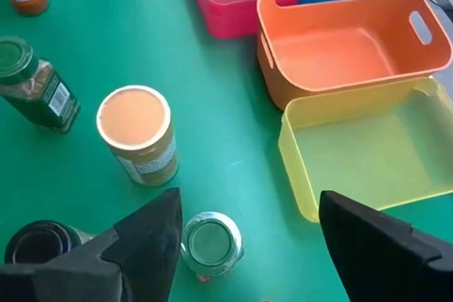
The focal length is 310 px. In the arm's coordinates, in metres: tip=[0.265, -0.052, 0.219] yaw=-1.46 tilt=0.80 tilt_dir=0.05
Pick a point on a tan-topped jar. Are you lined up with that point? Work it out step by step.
Tan-topped jar: pixel (133, 123)
Spot straight below the gripper: (228, 247)
Offset right in the picture ≈ -0.074 m
Offset up in the picture ≈ 0.091 m
Picture right, in the arm's axes = (cos(yaw), sin(yaw)) = (cos(-1.46), sin(-1.46)) = (0.111, -0.994)
Picture up, in the arm's axes = (-sin(yaw), cos(yaw)) = (0.994, 0.111)
Move = offset right × picture right + offset up × picture up = -0.074 × (0.111, -0.994) + 0.091 × (0.994, 0.111) = (0.082, 0.084) m
Goal = tip + move = (0.265, -0.052) + (0.082, 0.084) = (0.347, 0.032) m
Distance to move = √(0.082² + 0.084²) = 0.117 m
Lined up (within 0.02 m)? 0.117 ≥ 0.02, so no
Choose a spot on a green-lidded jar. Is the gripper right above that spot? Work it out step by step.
Green-lidded jar: pixel (211, 240)
Spot straight below the gripper: (228, 247)
Offset right in the picture ≈ -0.012 m
Offset up in the picture ≈ 0.004 m
Picture right, in the arm's axes = (cos(yaw), sin(yaw)) = (cos(-1.46), sin(-1.46)) = (0.111, -0.994)
Picture up, in the arm's axes = (-sin(yaw), cos(yaw)) = (0.994, 0.111)
Move = offset right × picture right + offset up × picture up = -0.012 × (0.111, -0.994) + 0.004 × (0.994, 0.111) = (0.003, 0.012) m
Goal = tip + move = (0.265, -0.052) + (0.003, 0.012) = (0.268, -0.040) m
Distance to move = √(0.003² + 0.012²) = 0.012 m
Lined up (within 0.02 m)? 0.012 < 0.02, so yes
